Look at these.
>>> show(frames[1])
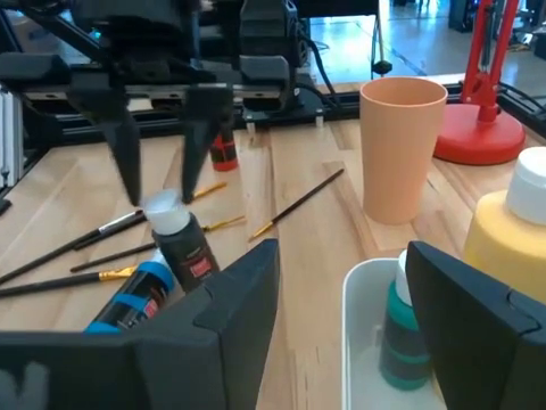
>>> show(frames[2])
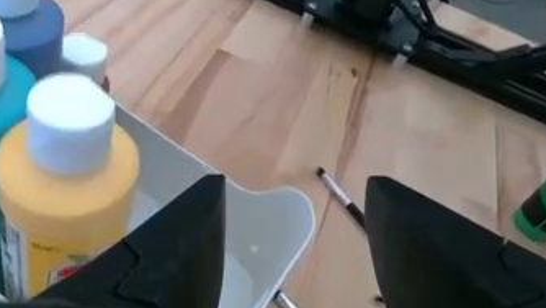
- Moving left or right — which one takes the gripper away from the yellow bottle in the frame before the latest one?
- Left.
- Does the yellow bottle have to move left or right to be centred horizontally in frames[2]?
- Right.
